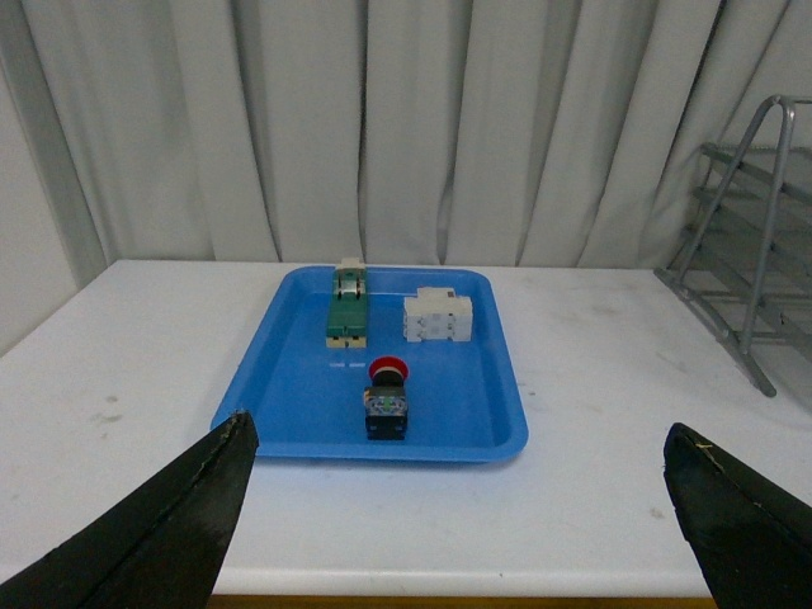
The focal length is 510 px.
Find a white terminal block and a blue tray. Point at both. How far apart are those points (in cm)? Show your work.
White terminal block: pixel (438, 314), depth ≈ 56.8 cm
Blue tray: pixel (300, 387), depth ≈ 51.5 cm
Offset across the image ≈ 16.2 cm
Depth offset = 56.8 − 51.5 = 5.3 cm
Straight-line distance = √(offset across the image² + depth offset²) = √(16.2² + 5.3²) = 17.0 cm
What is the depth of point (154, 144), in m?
0.654
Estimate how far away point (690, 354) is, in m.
0.576
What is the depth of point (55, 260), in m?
0.646
